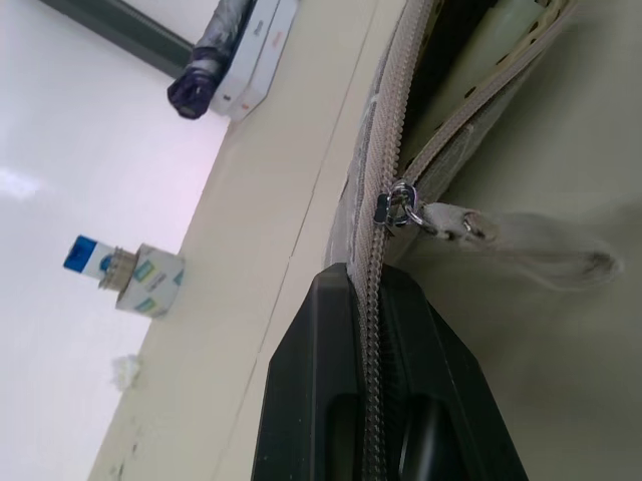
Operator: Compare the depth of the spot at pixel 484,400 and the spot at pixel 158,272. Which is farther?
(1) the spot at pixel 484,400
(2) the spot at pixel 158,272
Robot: (2)
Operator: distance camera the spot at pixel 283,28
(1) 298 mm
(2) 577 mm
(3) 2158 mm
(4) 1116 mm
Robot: (2)
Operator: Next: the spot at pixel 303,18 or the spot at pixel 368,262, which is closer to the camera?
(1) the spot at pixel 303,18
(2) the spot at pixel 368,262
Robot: (2)
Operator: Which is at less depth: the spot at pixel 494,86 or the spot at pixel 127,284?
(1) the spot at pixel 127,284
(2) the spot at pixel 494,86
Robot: (2)
